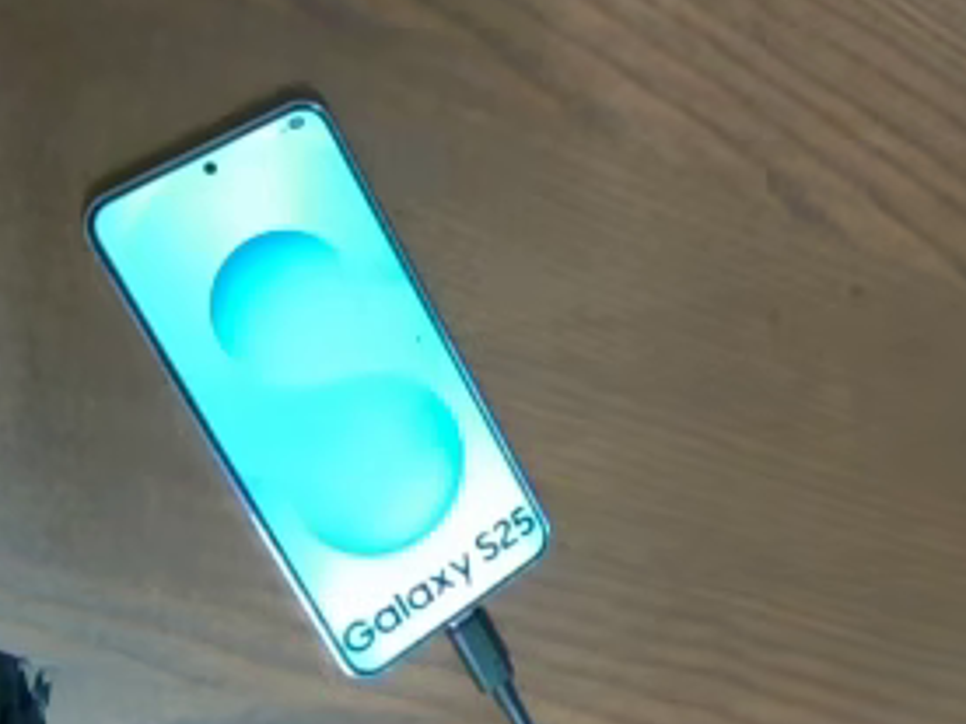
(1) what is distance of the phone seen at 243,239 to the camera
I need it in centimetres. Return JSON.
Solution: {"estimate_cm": 29.3}
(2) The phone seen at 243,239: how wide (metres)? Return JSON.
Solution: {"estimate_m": 0.068}
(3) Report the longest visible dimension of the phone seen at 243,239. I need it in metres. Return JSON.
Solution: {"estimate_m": 0.144}
